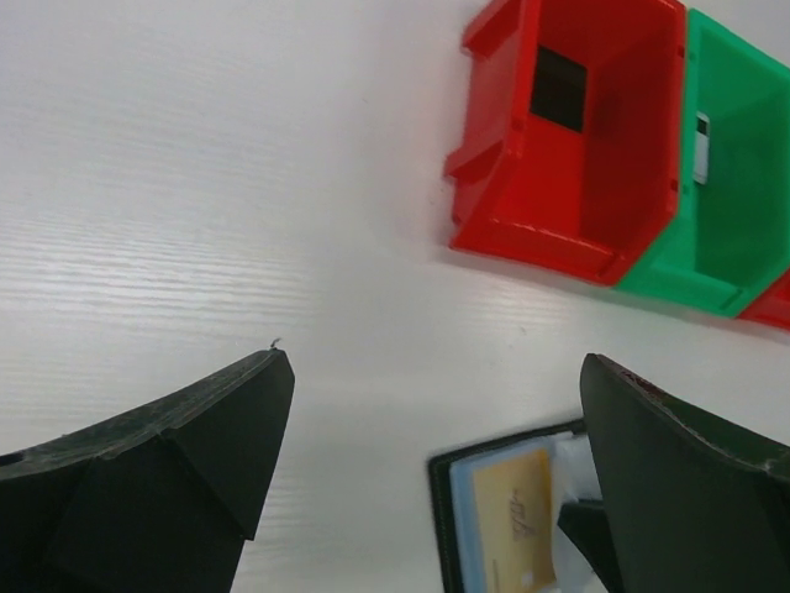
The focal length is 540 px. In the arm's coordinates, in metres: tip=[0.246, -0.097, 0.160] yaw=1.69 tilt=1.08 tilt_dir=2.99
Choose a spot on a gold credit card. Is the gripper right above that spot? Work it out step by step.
Gold credit card: at (514, 482)
Going straight down, the gripper lands at: (317, 364)
Gap right in the image ≈ 0.122 m
Gap up in the image ≈ -0.070 m
Image right, in the arm's axes = (cos(yaw), sin(yaw)) = (cos(1.69), sin(1.69)) = (-0.119, 0.993)
Image up, in the arm's axes = (-sin(yaw), cos(yaw)) = (-0.993, -0.119)
Move = gap right × image right + gap up × image up = 0.122 × (-0.119, 0.993) + (-0.070) × (-0.993, -0.119) = (0.055, 0.129) m
New position = tip + move = (0.246, -0.097) + (0.055, 0.129) = (0.301, 0.032) m
Distance to move = √(0.055² + 0.129²) = 0.140 m
Lined up (within 0.02 m)? 0.140 ≥ 0.02, so no
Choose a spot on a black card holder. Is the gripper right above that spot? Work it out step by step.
Black card holder: at (441, 462)
Going straight down, the gripper lands at: (317, 364)
Gap right in the image ≈ 0.075 m
Gap up in the image ≈ -0.056 m
Image right, in the arm's axes = (cos(yaw), sin(yaw)) = (cos(1.69), sin(1.69)) = (-0.119, 0.993)
Image up, in the arm's axes = (-sin(yaw), cos(yaw)) = (-0.993, -0.119)
Move = gap right × image right + gap up × image up = 0.075 × (-0.119, 0.993) + (-0.056) × (-0.993, -0.119) = (0.047, 0.081) m
New position = tip + move = (0.246, -0.097) + (0.047, 0.081) = (0.293, -0.016) m
Distance to move = √(0.047² + 0.081²) = 0.094 m
Lined up (within 0.02 m)? 0.094 ≥ 0.02, so no
